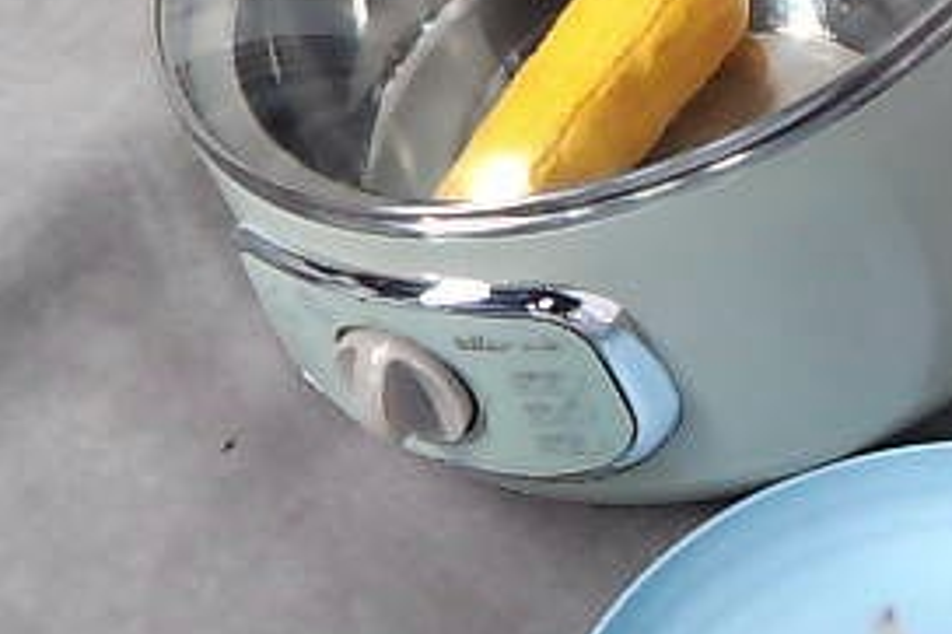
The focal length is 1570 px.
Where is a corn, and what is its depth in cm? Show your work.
Position in the image: (649, 26)
Endpoints: (546, 39), (661, 131)
Apparent size = √((661 - 546)² + (131 - 39)²) = 147 px
Physical size ≈ 4.1 cm
Depth = focal length × physical size / apparent size = 1570 × 4.1 / 147 = 43.8 cm
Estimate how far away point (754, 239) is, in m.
0.336
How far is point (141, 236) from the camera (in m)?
0.596
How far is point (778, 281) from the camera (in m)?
0.346
